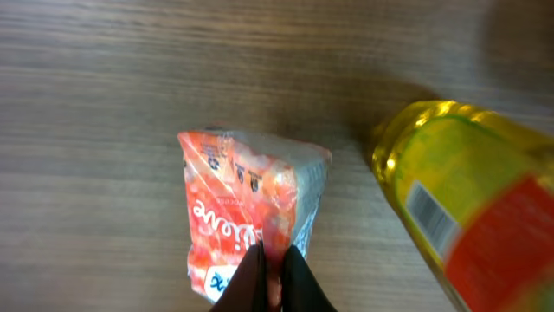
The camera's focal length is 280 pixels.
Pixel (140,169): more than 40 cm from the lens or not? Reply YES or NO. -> NO.
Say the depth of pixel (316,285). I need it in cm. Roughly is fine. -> Pixel (316,285) sits about 7 cm away.
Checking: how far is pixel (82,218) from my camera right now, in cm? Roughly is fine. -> The camera is 18 cm from pixel (82,218).
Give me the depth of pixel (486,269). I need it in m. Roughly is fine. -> I'd estimate 0.08 m.
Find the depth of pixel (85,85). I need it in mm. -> 145 mm or so.
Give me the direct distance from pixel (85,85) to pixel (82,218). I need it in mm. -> approx 92 mm
